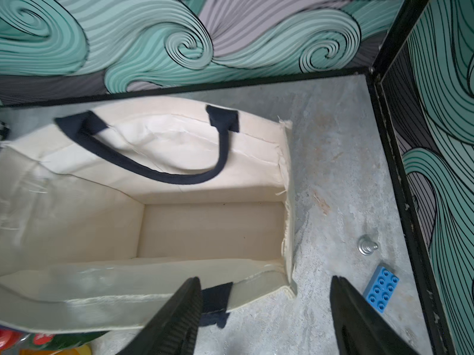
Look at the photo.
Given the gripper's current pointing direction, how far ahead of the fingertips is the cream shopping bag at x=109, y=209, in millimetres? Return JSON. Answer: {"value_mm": 219}
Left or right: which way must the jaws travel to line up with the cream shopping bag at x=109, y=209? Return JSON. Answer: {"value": "left"}
